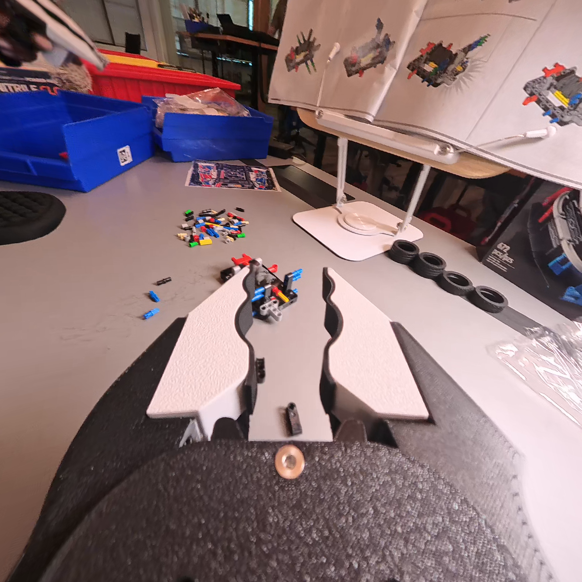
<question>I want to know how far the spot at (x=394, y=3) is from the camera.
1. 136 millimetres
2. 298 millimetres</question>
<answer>2</answer>
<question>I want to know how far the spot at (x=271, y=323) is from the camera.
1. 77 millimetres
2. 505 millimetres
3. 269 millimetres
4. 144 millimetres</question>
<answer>3</answer>
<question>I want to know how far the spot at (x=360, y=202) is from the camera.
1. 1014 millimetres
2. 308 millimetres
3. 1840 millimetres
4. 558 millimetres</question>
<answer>4</answer>
